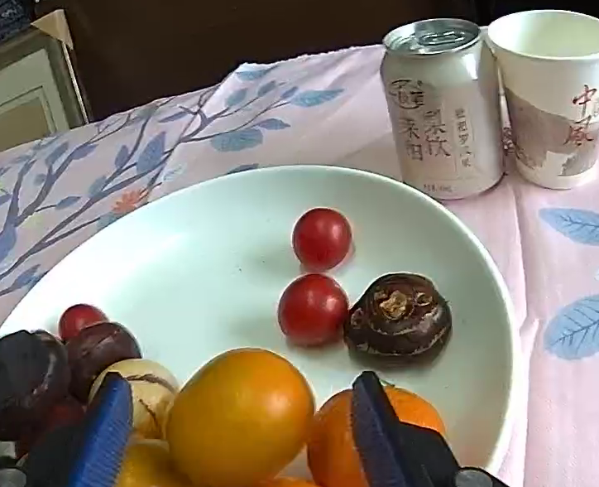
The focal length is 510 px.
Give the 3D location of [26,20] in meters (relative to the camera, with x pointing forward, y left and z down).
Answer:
(1.085, 0.685, -0.584)

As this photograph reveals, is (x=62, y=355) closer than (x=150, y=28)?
Yes

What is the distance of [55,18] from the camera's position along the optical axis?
96.1cm

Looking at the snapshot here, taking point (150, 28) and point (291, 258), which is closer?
point (291, 258)

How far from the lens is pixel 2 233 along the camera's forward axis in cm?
40.6

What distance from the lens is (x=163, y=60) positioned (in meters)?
1.042

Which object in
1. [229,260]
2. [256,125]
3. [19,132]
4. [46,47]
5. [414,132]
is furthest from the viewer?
[19,132]

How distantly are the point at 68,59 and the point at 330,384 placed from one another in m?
1.059

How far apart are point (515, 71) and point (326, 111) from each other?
188mm

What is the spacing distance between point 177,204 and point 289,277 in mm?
86

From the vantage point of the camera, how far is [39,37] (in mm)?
986

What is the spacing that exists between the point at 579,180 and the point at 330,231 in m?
0.147

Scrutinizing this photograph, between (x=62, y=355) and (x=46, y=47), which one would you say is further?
(x=46, y=47)

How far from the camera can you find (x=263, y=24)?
0.981 meters

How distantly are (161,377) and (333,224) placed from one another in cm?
10.7

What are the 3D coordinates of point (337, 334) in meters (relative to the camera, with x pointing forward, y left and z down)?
(0.214, -0.016, 0.038)

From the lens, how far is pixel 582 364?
0.181 m

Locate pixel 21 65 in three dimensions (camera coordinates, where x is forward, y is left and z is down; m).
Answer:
(1.018, 0.642, -0.428)

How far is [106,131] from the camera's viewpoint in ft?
1.608

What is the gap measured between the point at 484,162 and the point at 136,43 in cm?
97.1

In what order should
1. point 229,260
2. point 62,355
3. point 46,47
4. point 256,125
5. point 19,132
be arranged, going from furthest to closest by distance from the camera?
point 19,132 → point 46,47 → point 256,125 → point 229,260 → point 62,355

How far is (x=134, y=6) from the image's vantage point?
97.7cm

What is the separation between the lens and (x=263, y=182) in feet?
0.951
